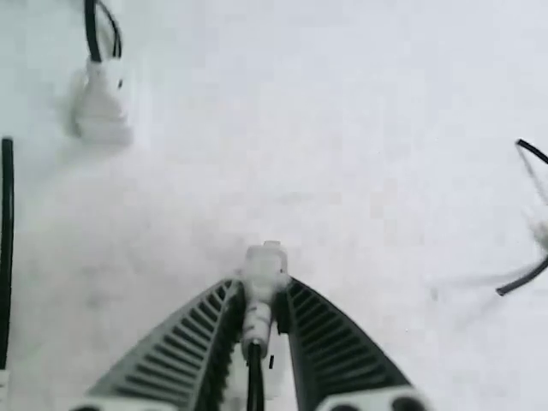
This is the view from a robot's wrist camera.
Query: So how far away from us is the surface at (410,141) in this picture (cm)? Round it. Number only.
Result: 27
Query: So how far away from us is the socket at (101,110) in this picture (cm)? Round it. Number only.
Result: 22
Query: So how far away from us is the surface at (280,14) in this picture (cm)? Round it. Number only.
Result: 28
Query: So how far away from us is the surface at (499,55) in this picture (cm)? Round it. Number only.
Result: 32
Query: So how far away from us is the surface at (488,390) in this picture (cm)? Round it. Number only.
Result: 23
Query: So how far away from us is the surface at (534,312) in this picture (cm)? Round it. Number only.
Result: 25
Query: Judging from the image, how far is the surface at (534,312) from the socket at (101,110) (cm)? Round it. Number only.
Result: 30
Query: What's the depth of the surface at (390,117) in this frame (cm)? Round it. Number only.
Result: 27
